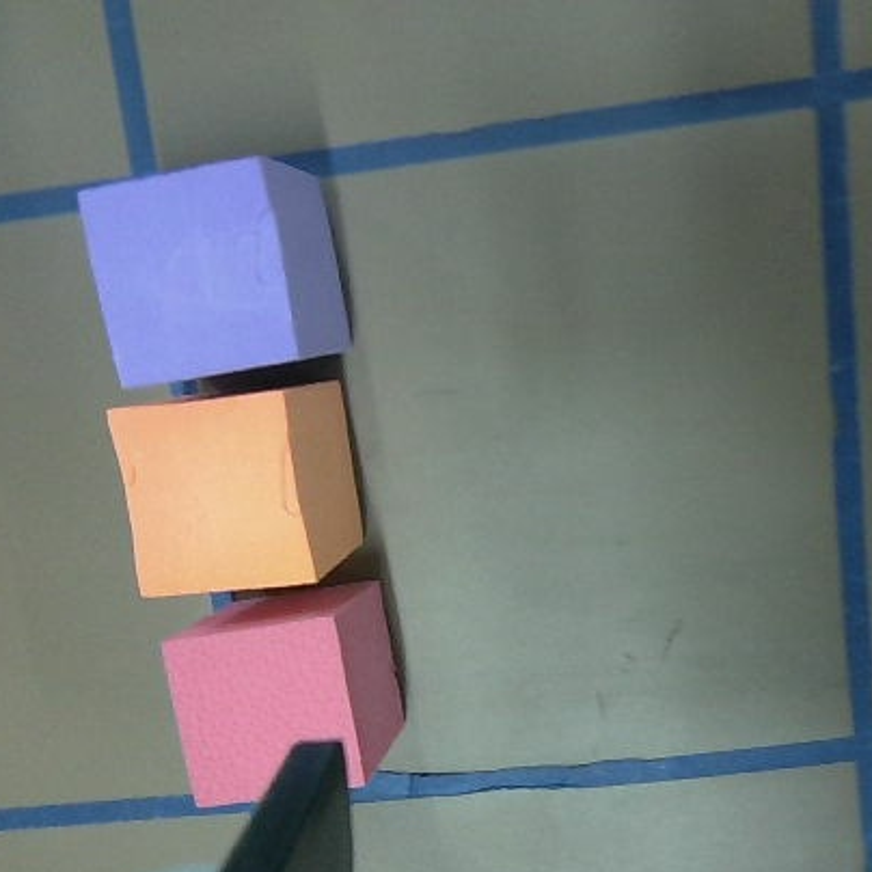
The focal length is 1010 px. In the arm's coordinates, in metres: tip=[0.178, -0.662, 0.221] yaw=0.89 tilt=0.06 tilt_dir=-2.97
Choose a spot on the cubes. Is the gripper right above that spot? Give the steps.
Cubes: pixel (234, 486)
Going straight down, the gripper lands at: (651, 523)
Offset right in the image ≈ -0.131 m
Offset up in the image ≈ 0.022 m
Image right, in the arm's axes = (cos(yaw), sin(yaw)) = (cos(0.89), sin(0.89)) = (0.629, 0.777)
Image up, in the arm's axes = (-sin(yaw), cos(yaw)) = (-0.777, 0.629)
Move = offset right · image right + offset up · image up = -0.131 · (0.629, 0.777) + 0.022 · (-0.777, 0.629) = (-0.099, -0.088) m
Target = tip + move = (0.178, -0.662) + (-0.099, -0.088) = (0.079, -0.750) m
Length of the move = √((-0.099)² + (-0.088)²) = 0.132 m
Lined up (within 0.02 m)? 0.132 ≥ 0.02, so no
